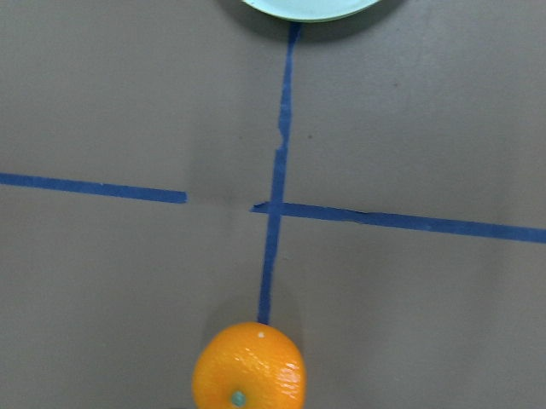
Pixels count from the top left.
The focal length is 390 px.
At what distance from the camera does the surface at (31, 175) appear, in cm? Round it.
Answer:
34 cm.
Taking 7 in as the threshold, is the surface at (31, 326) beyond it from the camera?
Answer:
Yes.
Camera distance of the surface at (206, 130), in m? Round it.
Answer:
0.32 m.
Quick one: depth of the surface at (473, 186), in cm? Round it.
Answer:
29 cm.
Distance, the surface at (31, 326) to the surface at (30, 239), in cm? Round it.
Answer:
7 cm.
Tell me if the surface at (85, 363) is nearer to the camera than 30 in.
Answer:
Yes.
